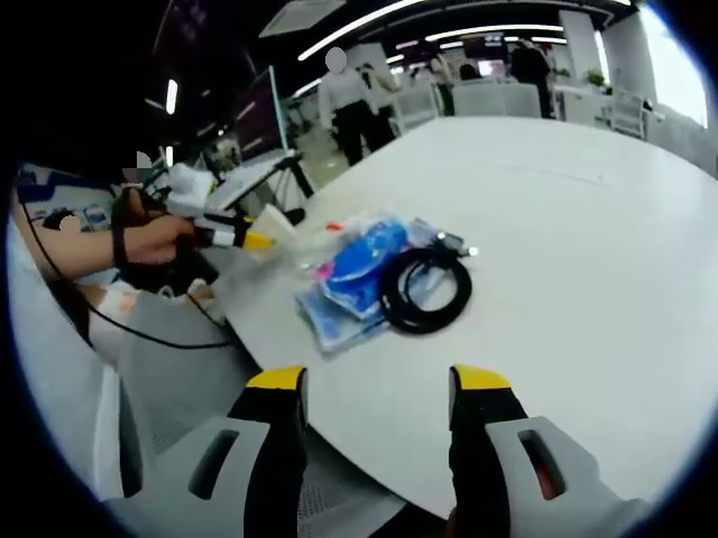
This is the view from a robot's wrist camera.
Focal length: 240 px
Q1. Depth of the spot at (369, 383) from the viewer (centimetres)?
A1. 20.9 centimetres

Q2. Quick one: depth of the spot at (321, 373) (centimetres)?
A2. 23.3 centimetres

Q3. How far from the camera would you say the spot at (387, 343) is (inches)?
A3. 9.4 inches

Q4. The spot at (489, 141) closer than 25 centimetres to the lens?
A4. no

